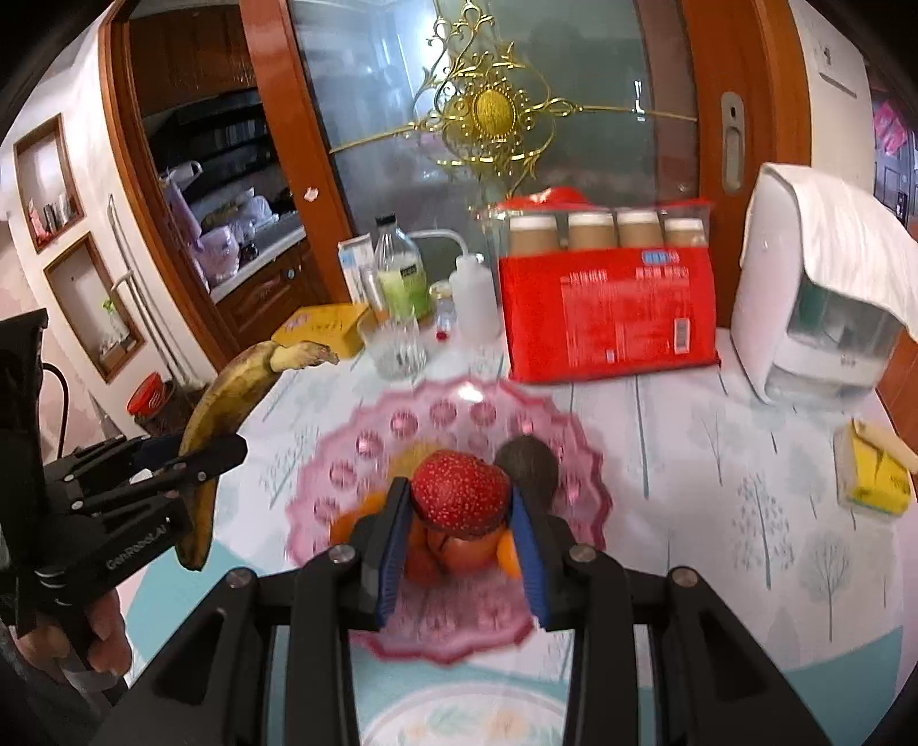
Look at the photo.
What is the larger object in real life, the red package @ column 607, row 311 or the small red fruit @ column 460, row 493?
red package
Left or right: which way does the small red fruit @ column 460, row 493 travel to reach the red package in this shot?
right
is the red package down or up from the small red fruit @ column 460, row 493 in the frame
up
